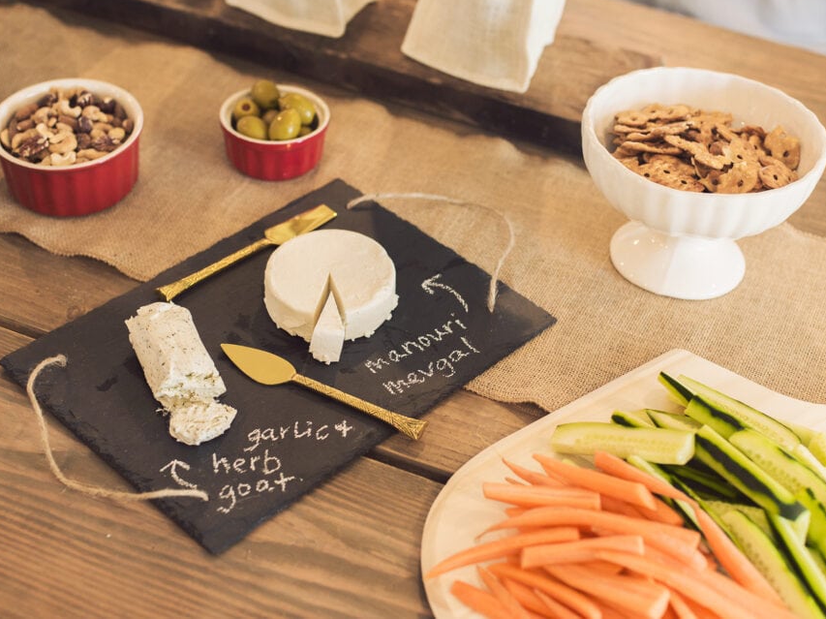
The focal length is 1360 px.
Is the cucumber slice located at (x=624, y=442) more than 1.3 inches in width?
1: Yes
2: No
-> 2
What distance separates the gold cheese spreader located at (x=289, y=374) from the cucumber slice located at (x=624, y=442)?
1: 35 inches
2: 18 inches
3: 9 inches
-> 3
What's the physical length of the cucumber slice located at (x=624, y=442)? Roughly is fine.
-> 3 inches
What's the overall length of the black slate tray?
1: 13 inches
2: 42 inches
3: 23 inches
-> 1
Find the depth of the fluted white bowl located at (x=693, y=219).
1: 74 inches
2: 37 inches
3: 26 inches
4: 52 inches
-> 2
